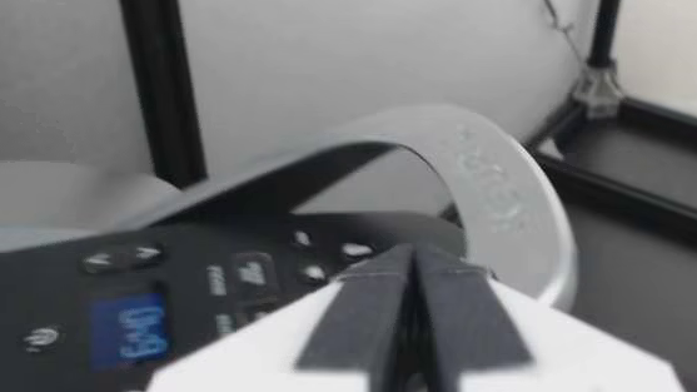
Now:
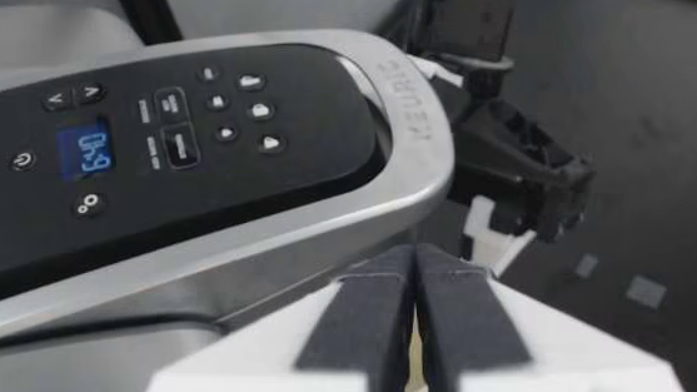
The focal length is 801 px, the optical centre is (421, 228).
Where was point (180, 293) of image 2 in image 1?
out of view
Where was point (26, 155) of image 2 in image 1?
[50, 332]
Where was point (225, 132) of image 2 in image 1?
hidden
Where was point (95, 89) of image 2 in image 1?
[154, 250]
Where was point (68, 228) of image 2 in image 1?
out of view
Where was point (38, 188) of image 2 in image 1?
[59, 377]
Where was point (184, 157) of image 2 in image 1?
hidden
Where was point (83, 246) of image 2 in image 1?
out of view
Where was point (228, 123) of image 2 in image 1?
hidden
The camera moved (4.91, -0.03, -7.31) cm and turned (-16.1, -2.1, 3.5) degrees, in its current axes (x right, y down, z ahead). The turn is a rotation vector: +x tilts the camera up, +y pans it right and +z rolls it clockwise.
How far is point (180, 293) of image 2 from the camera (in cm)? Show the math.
Same point in image 1: out of view, so can't triangulate
Depth by eye: about 24.4 cm
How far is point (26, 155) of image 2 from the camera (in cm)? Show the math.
Same point in image 1: (50, 332)
Lens distortion: small
Corrected for the turn = (50, 332) rotated by (16.1, 2.1, -3.5) degrees = (85, 127)
Disparity in x = 85 - 26 = 59 px
Pixels from centre = 85 - 421 = -336 px
Depth = (focal length * move right - pixels from centre * move ahead) / disparity = (801 * 4.91 - (-336) * (-7.31)) / 59 = (3932.91 - 2456.16) / 59 = 1476.75 / 59 = 25.0 cm
